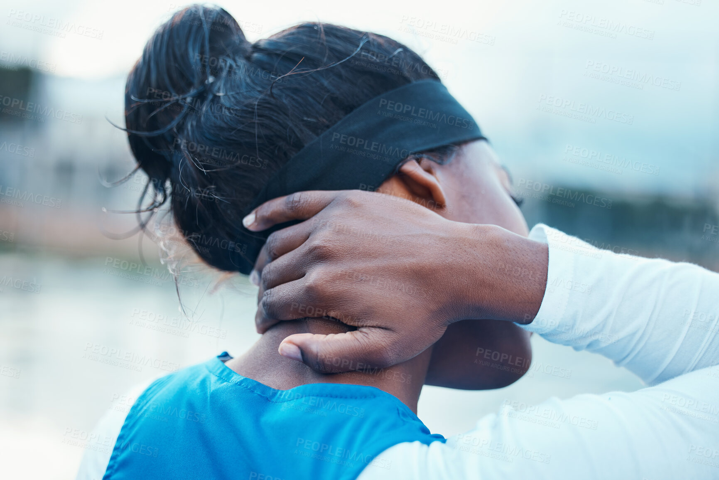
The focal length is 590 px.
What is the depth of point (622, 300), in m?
0.332
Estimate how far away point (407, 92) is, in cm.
40.3
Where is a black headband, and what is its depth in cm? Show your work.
Location: (366, 149)
Edge pixels: (232, 252), (452, 97)
Span in pixels = √((452 - 232)² + (252 - 97)²) = 269 px
Real span ≈ 17.5 cm
Depth = focal length × real span / span in pixels = 590 × 17.5 / 269 = 38.4 cm
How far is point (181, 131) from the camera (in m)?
0.413
